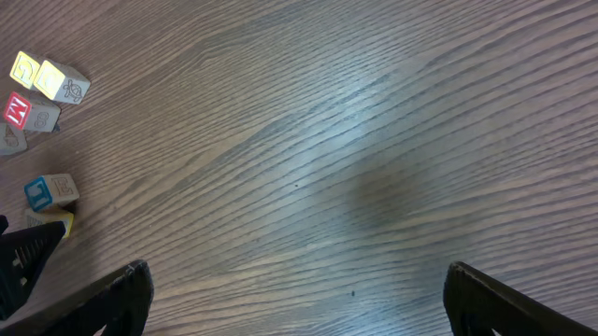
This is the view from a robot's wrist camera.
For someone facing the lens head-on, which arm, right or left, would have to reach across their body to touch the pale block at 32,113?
left
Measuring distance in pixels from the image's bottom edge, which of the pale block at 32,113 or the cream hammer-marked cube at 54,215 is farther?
the pale block
